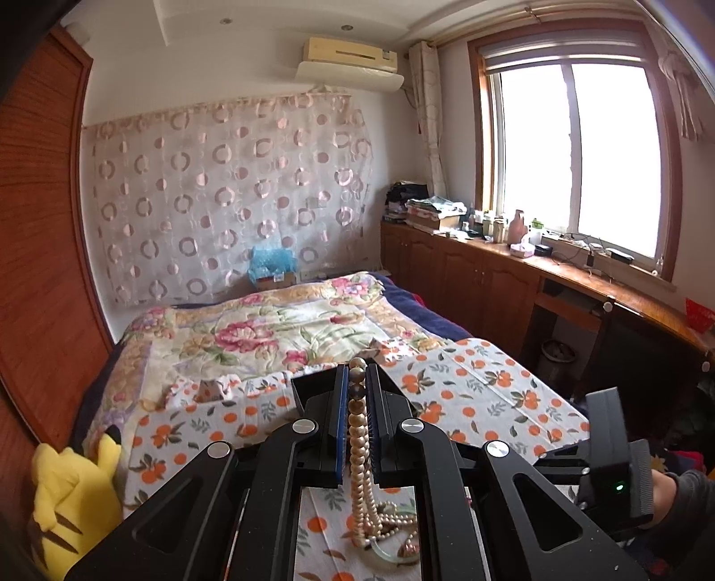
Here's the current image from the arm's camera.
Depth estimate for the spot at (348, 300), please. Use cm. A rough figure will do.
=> 142 cm
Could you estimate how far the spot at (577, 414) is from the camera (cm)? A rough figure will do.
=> 32 cm
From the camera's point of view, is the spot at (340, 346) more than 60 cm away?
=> yes
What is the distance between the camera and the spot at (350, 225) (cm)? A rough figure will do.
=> 222 cm
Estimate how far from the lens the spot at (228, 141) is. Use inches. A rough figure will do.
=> 62 in
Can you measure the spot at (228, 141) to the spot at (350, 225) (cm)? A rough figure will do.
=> 120 cm
